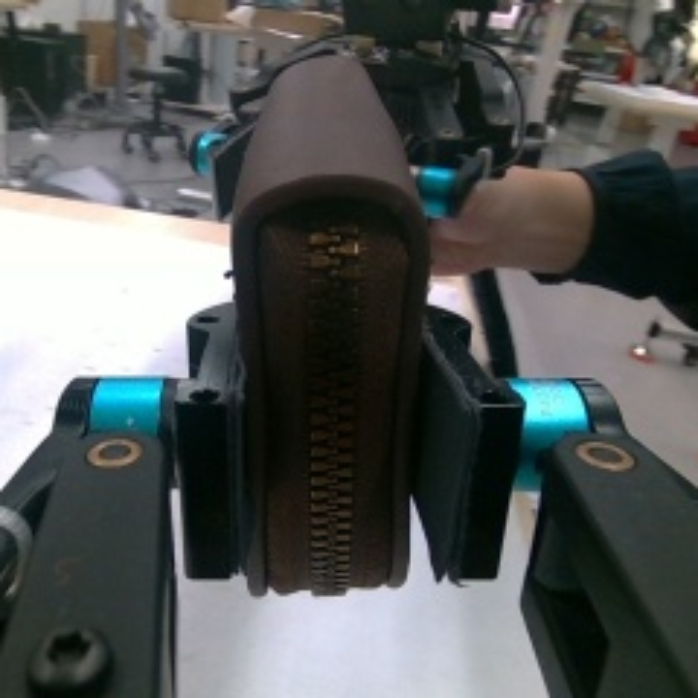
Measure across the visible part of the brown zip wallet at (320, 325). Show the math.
Real span ≈ 2.4 cm
Endpoints: (239, 325), (420, 325)
Apparent span = 420 − 239 = 181 px
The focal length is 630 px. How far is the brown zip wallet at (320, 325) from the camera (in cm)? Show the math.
Depth = focal length × real span / apparent span = 630 × 2.4 / 181 = 8.4 cm
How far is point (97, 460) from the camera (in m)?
0.071
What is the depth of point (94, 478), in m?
0.068
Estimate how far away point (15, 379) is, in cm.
33.0
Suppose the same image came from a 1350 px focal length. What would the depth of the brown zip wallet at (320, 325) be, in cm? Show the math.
Depth = focal length × real span / apparent span = 1350 × 2.4 / 181 = 17.9 cm
